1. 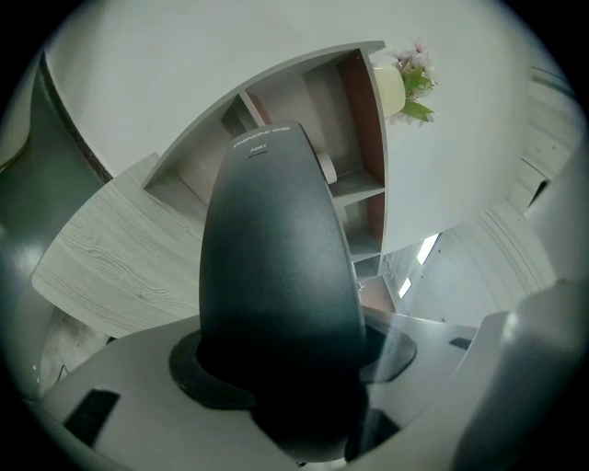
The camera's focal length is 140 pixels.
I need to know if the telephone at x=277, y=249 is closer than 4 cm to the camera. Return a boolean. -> False
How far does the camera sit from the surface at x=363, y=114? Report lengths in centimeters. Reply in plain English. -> The depth of the surface at x=363, y=114 is 23 cm.
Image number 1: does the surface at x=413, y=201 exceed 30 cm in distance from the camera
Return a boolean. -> True
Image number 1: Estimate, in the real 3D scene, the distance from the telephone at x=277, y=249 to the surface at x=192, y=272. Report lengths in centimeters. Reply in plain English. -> A straight line from the telephone at x=277, y=249 to the surface at x=192, y=272 would be 39 cm long.
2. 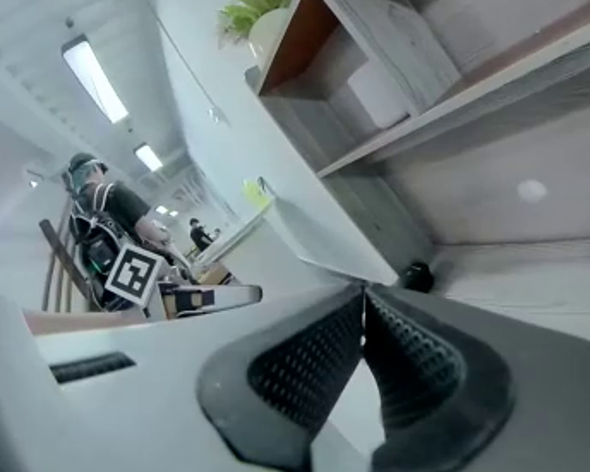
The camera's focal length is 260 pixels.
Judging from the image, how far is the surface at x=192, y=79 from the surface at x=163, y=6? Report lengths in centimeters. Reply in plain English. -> Taking depth into account, the surface at x=192, y=79 and the surface at x=163, y=6 are 49 cm apart.
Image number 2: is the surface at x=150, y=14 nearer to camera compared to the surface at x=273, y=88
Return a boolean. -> False
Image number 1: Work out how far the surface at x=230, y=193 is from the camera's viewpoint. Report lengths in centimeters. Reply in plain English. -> The surface at x=230, y=193 is at a depth of 9 cm.
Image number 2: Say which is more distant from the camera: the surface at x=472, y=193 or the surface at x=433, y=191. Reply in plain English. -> Checking the surface at x=472, y=193 against the surface at x=433, y=191, the farther from the camera turns out to be the surface at x=433, y=191.
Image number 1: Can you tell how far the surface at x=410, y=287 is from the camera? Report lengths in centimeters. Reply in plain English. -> The estimated depth of the surface at x=410, y=287 from the camera is 304 cm.
